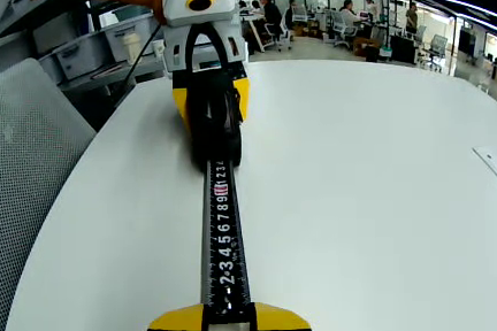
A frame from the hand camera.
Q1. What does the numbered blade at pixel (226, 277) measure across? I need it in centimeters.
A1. I'd estimate 2.4 cm.

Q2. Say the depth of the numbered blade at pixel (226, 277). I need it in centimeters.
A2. 13.7 cm, roughly.

